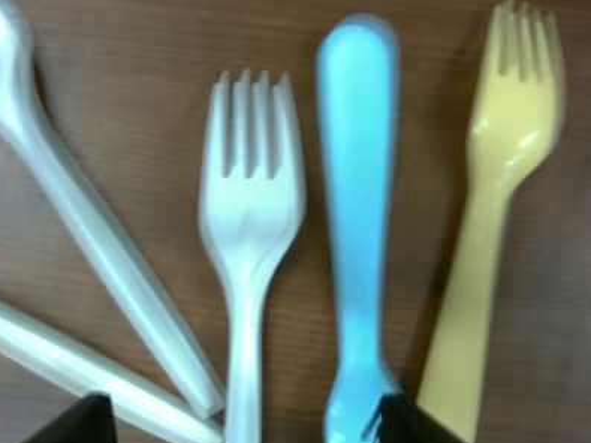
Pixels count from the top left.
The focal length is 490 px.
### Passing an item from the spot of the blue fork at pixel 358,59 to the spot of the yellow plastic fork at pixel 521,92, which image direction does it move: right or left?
Right

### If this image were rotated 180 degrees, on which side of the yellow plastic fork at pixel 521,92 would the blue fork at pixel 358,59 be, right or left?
Right

